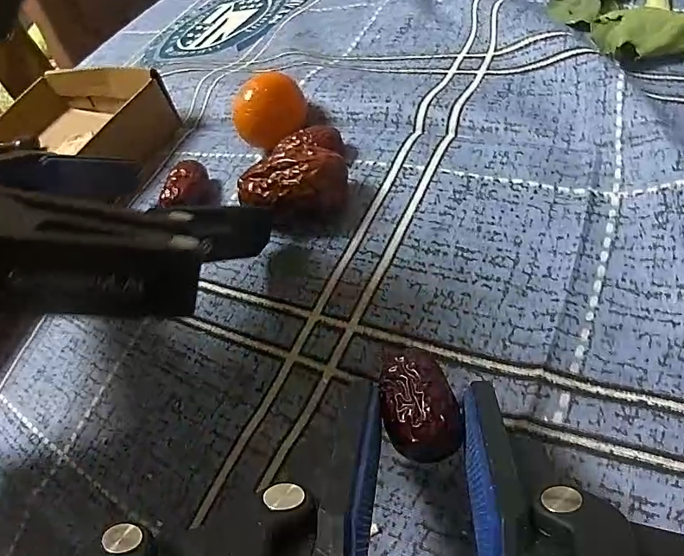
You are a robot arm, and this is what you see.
Question: Does the small dark wrinkled date at (x=417, y=407) lie farther from the camera than the surface at (x=297, y=153)? (yes/no)
Answer: no

Question: I want to know how far the surface at (x=438, y=174) is from the camera. Answer in cm. Just the number.
Answer: 18.8

Question: From the camera's point of view, which is nearer: the surface at (x=564, y=102) or the surface at (x=47, y=325)?
Answer: surface at (x=564, y=102)

